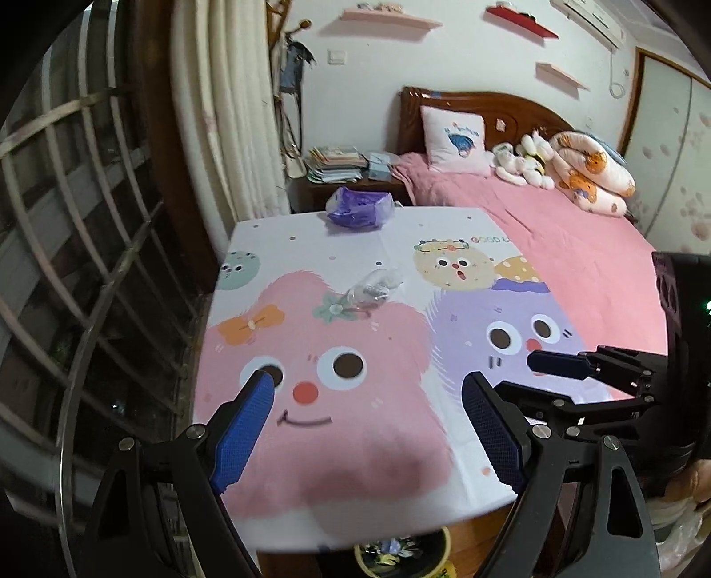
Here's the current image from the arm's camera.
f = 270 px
pixel of the cartoon tablecloth - (356, 423)
spatial distance the spot at (344, 377) to the pink bed seen at (578, 249) - 1.137 meters
the crumpled purple plastic bag camera distance - 0.584 meters
